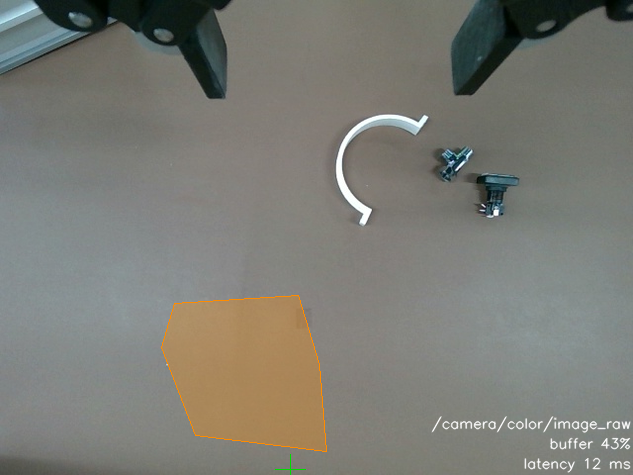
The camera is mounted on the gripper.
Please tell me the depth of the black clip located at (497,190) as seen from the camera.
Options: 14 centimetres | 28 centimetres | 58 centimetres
58 centimetres
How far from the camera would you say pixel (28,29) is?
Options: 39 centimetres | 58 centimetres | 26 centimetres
58 centimetres
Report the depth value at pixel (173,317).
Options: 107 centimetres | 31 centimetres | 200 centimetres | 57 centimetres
57 centimetres
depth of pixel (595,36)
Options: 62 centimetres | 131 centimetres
62 centimetres
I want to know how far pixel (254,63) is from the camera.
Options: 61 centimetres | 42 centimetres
61 centimetres
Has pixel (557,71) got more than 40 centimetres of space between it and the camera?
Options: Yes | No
Yes
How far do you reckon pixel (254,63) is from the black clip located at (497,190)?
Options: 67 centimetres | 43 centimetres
43 centimetres
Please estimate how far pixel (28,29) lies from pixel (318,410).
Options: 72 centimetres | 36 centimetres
72 centimetres
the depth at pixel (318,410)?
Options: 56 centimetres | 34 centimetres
56 centimetres
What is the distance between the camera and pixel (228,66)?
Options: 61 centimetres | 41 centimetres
61 centimetres
